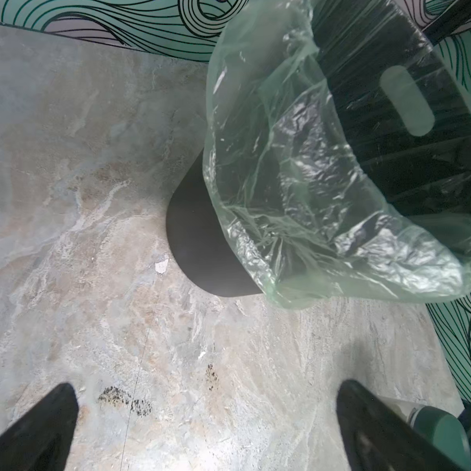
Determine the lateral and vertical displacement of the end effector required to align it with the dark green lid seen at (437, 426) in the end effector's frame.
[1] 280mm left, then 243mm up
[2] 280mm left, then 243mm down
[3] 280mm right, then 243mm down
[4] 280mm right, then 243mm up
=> 3
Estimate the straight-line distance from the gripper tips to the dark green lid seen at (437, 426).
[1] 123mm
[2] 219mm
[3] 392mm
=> 3
